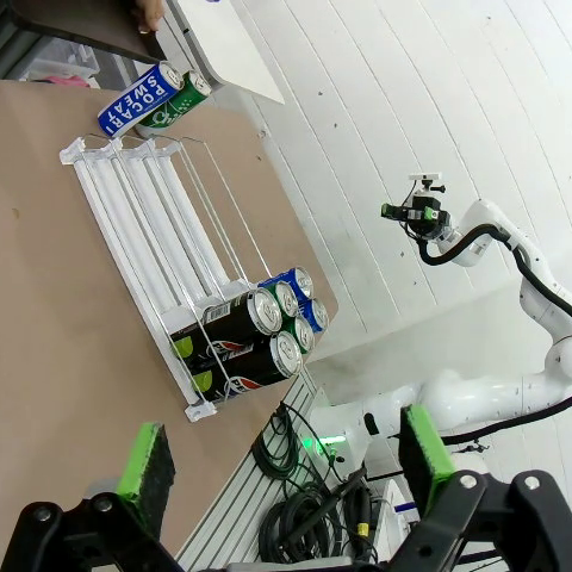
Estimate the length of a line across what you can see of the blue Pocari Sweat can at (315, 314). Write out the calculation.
Actual size ~ 5.0 cm
Edge pixels: (306, 302), (326, 328)
Size in pixels = sqrt((326 - 306)**2 + (328 - 302)**2) = 33 px
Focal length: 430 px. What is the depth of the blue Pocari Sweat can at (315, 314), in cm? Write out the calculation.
Depth = focal length * actual size / size in pixels = 430 * 5.0 / 33 = 65.2 cm
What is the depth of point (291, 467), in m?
0.91
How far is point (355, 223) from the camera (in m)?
2.06
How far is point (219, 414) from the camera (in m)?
0.57
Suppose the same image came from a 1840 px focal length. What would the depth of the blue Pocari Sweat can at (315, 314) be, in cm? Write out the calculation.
Depth = focal length * actual size / size in pixels = 1840 * 5.0 / 33 = 278.8 cm
